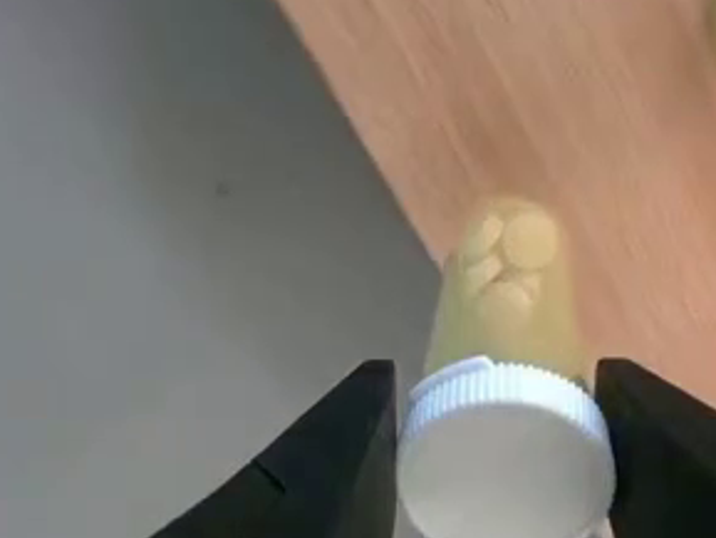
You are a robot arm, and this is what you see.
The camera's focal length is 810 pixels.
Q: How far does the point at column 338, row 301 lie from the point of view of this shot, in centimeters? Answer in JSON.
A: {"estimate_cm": 21.2}
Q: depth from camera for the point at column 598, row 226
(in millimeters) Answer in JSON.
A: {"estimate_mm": 161}
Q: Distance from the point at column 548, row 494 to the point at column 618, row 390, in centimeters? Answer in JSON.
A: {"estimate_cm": 1.5}
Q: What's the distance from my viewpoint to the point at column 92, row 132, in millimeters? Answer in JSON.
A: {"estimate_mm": 196}
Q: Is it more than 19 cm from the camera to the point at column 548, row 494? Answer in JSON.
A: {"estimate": false}
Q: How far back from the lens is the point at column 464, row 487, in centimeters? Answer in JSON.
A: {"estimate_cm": 9.3}
